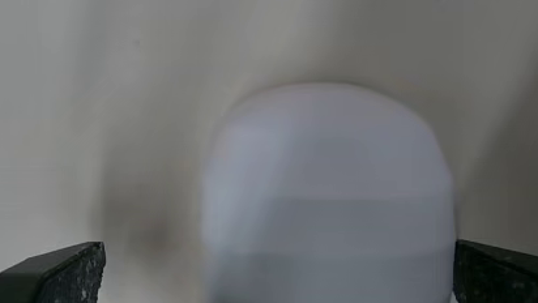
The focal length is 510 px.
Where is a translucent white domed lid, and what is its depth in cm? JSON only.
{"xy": [328, 233], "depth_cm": 8.0}
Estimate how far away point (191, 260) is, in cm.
10.5
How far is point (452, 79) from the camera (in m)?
0.093
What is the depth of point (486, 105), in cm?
9.3
